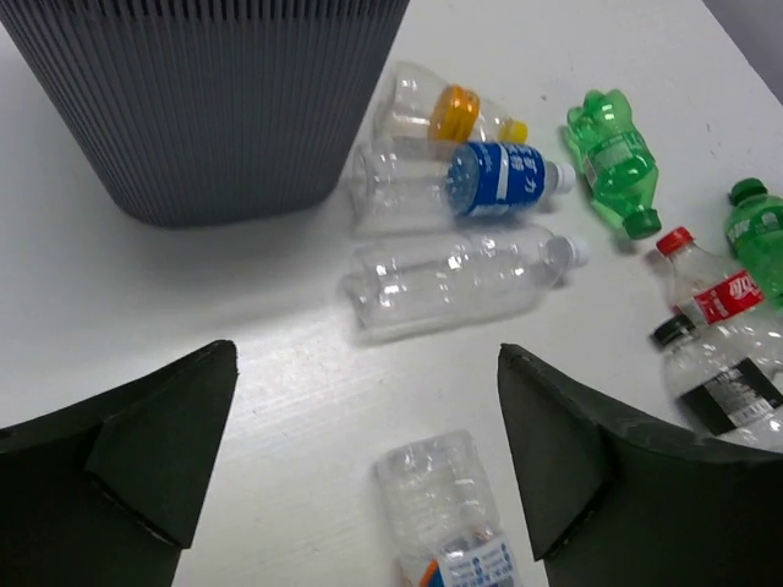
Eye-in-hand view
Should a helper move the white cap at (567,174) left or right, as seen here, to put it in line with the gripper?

left

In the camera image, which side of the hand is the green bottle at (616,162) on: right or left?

right

